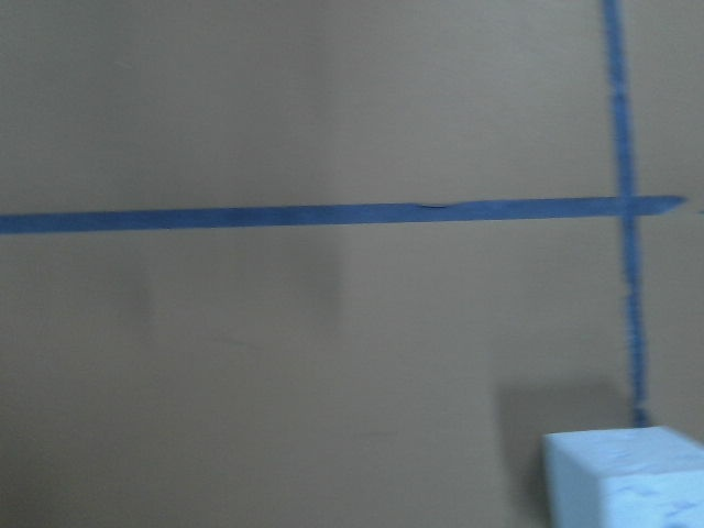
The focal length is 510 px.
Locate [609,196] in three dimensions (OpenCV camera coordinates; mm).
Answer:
(135, -37, 268)

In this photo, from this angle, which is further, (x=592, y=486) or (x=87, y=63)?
(x=87, y=63)

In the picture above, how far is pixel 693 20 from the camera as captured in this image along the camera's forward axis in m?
0.267

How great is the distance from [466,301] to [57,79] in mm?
240

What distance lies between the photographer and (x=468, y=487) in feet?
0.884

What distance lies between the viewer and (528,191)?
0.268 m

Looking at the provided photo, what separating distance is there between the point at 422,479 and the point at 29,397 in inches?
8.19

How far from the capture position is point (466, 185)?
26.7cm

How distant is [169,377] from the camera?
0.866 feet

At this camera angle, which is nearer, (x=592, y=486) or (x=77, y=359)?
(x=592, y=486)

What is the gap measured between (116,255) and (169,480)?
0.391ft

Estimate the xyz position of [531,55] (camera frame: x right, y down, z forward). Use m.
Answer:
(0.093, -0.110, 0.266)

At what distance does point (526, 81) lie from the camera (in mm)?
266

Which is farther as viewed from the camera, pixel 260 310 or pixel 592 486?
pixel 260 310

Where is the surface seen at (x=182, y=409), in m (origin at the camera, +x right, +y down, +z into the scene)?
(-0.088, 0.074, 0.264)

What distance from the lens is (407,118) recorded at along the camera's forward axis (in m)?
0.266

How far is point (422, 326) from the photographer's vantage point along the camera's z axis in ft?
0.879

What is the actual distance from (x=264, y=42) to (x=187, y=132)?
6.1 centimetres

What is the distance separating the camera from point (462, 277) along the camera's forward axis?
0.879ft

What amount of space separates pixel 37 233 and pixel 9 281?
28 mm

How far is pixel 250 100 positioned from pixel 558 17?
16.6 centimetres
